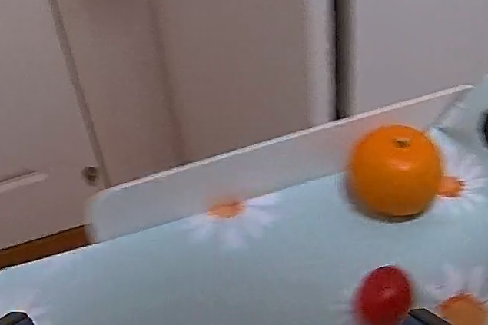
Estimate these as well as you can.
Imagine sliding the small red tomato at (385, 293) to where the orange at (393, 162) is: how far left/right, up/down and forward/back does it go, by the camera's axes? 2.1cm right / 6.7cm up / 5.5cm forward
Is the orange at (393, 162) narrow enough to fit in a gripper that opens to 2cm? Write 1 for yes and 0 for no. 0
